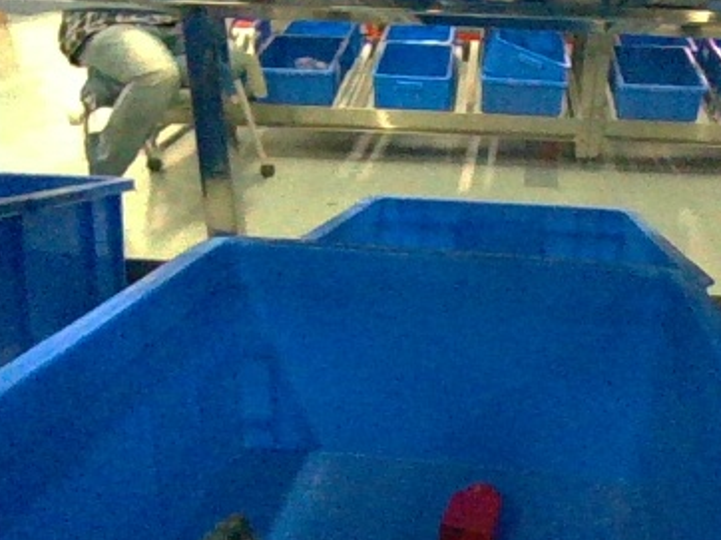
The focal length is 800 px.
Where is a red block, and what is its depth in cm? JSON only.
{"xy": [469, 527], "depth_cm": 48.7}
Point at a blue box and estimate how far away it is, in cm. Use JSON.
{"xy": [22, 483], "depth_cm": 32.6}
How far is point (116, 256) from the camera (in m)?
0.996
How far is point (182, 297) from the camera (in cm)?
48.1
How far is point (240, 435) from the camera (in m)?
0.589
